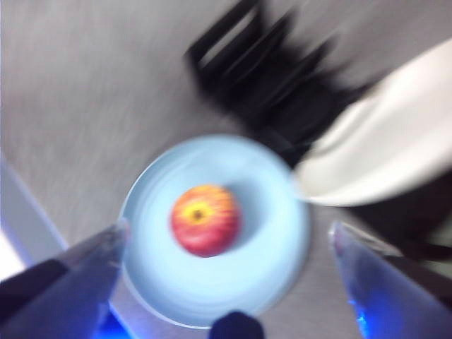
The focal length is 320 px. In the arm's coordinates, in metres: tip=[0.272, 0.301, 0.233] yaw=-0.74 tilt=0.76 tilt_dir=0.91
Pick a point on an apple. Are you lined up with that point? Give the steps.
Apple: at (205, 219)
Spot straight below the gripper: (245, 271)
Gap right in the image ≈ -0.035 m
Gap up in the image ≈ 0.040 m
Image right, in the arm's axes = (cos(yaw), sin(yaw)) = (cos(-0.74), sin(-0.74)) = (0.738, -0.674)
Image up, in the arm's axes = (-sin(yaw), cos(yaw)) = (0.674, 0.738)
Move = gap right × image right + gap up × image up = -0.035 × (0.738, -0.674) + 0.040 × (0.674, 0.738) = (0.001, 0.053) m
Goal = tip + move = (0.272, 0.301) + (0.001, 0.053) = (0.273, 0.354) m
Length of the move = √(0.001² + 0.053²) = 0.053 m
Lined up (within 0.02 m)? 0.053 ≥ 0.02, so no
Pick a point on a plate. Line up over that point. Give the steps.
Plate: at (275, 248)
Spot straight below the gripper: (245, 271)
Gap right in the image ≈ 0.031 m
Gap up in the image ≈ 0.023 m
Image right, in the arm's axes = (cos(yaw), sin(yaw)) = (cos(-0.74), sin(-0.74)) = (0.738, -0.674)
Image up, in the arm's axes = (-sin(yaw), cos(yaw)) = (0.674, 0.738)
Move = gap right × image right + gap up × image up = 0.031 × (0.738, -0.674) + 0.023 × (0.674, 0.738) = (0.038, -0.004) m
Goal = tip + move = (0.272, 0.301) + (0.038, -0.004) = (0.310, 0.297) m
Length of the move = √(0.038² + (-0.004)²) = 0.038 m
Lined up to begin with (within 0.02 m)? 0.038 ≥ 0.02, so no
